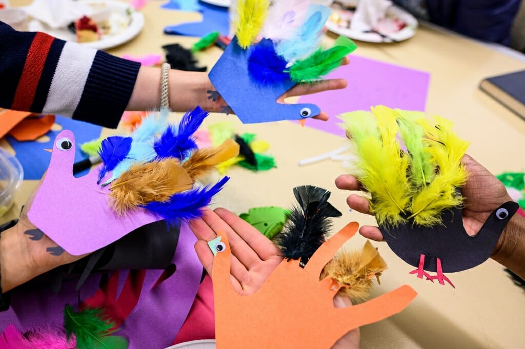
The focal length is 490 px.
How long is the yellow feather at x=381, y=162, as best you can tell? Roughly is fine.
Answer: 10 centimetres
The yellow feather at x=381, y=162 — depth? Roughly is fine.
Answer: 44 centimetres
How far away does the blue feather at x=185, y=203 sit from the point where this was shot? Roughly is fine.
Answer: 45 centimetres
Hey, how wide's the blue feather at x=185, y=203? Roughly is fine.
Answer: 3 centimetres
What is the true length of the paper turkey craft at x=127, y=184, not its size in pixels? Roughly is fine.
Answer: 19 centimetres
